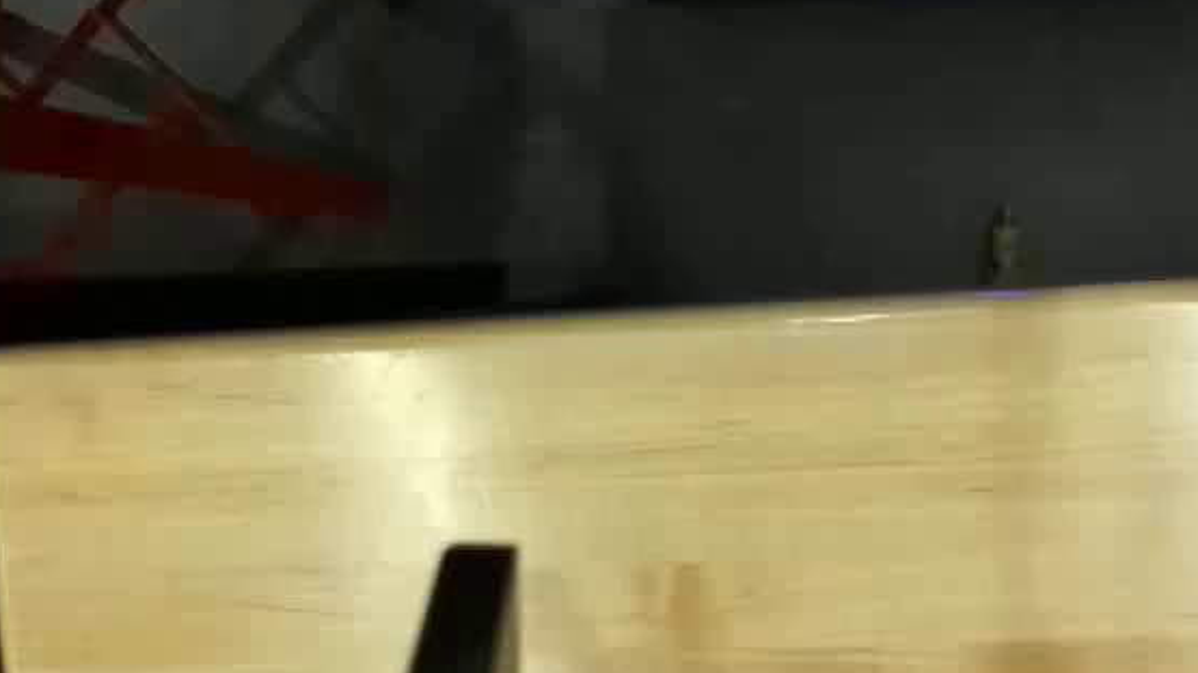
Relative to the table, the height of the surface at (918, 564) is 0.0cm.
